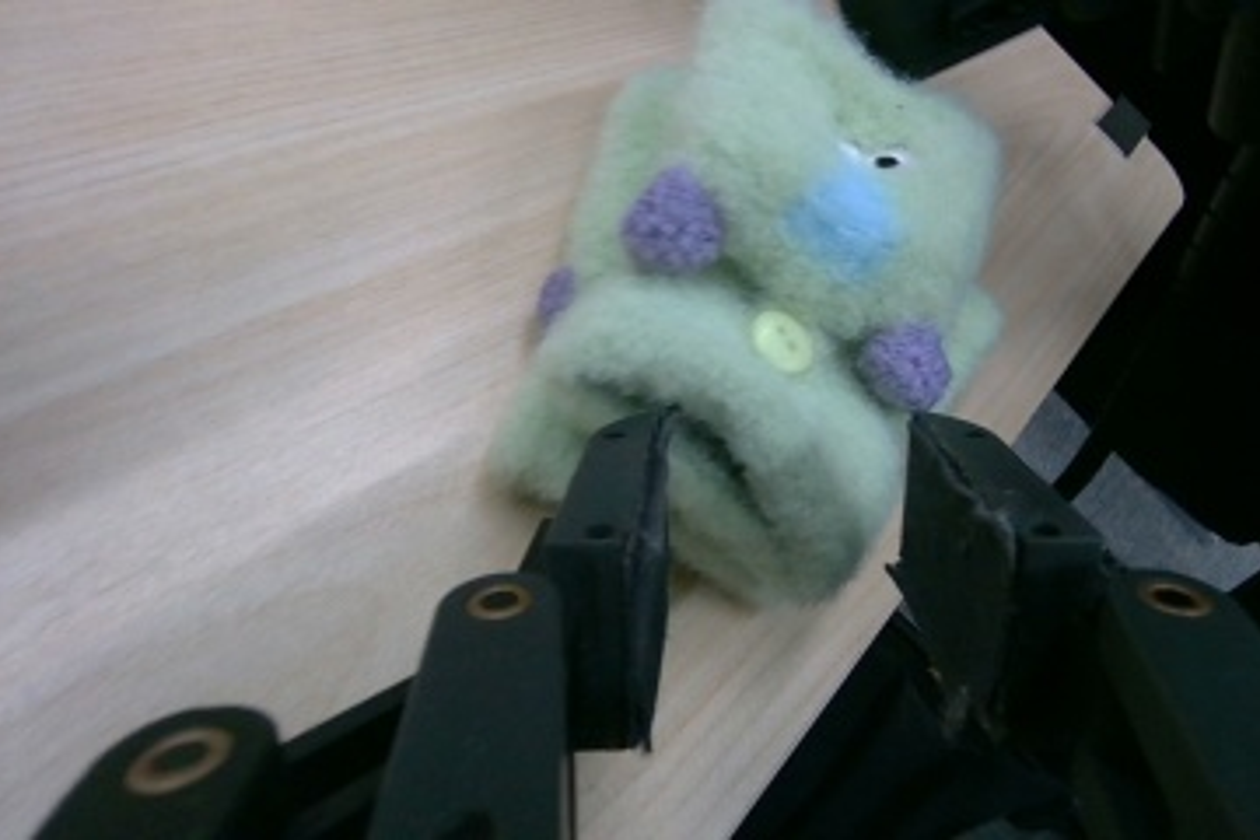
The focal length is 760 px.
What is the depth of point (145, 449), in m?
0.104
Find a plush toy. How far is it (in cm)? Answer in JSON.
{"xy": [761, 299], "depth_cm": 12.5}
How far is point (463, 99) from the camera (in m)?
0.163
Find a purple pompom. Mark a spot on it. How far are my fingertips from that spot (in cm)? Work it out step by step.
Where the fingertips would meet: at (792, 470), depth ≈ 11.4 cm
Purple pompom: at (673, 218), depth ≈ 11.9 cm
Ahead = object depth − fingertip depth = 11.9 − 11.4 = 0.5 cm
Right of the fingertips ≈ -1.8 cm
Down from the fingertips ≈ -3.9 cm
Total distance = √(ahead² + right² + down²) = √(0.5² + (-1.8)² + (-3.9)²) = 4.3 cm
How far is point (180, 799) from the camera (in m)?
0.048
